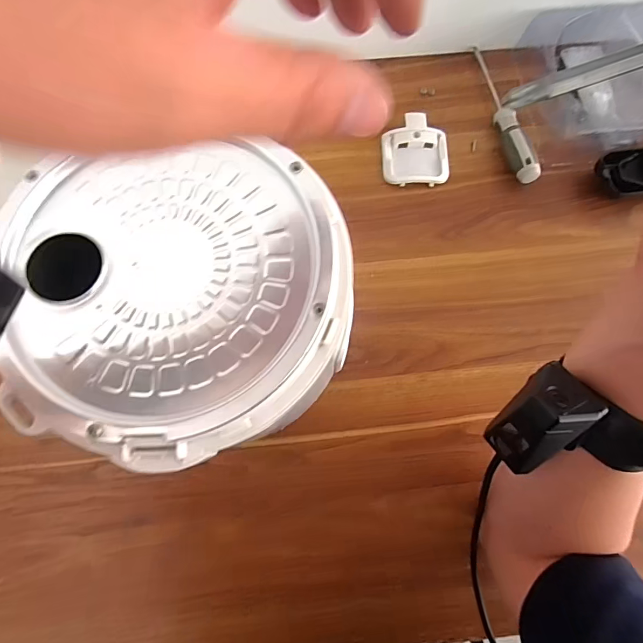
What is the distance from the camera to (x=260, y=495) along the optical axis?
1.220 feet

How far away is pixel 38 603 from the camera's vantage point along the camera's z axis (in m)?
0.36

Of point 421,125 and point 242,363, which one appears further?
point 421,125

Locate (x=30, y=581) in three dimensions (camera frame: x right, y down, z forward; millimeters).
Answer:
(-250, 223, 364)

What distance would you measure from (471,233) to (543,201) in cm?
9.4

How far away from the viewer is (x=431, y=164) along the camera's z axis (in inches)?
17.50

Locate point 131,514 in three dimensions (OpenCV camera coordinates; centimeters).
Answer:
(-16.8, 17.0, 37.1)

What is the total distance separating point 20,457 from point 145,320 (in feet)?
0.91

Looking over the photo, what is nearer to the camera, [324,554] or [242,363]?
[242,363]

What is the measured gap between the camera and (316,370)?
22.4 cm

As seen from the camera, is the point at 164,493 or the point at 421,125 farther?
the point at 421,125

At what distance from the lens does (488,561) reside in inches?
12.75

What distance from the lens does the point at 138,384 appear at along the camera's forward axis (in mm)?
213

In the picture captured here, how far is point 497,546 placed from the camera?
0.30 meters

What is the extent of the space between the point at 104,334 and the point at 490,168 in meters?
0.42

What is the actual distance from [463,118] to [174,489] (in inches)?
19.58

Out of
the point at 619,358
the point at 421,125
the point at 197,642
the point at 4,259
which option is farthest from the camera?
the point at 421,125

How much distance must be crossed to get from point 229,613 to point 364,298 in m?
0.30

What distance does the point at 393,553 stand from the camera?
14.55 inches

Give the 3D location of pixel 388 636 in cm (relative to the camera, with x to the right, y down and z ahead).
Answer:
(5.9, 27.3, 36.3)

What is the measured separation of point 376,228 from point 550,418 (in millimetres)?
286

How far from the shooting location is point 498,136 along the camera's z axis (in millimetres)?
457

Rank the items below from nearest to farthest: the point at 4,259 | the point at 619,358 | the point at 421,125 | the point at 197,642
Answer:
1. the point at 619,358
2. the point at 4,259
3. the point at 197,642
4. the point at 421,125
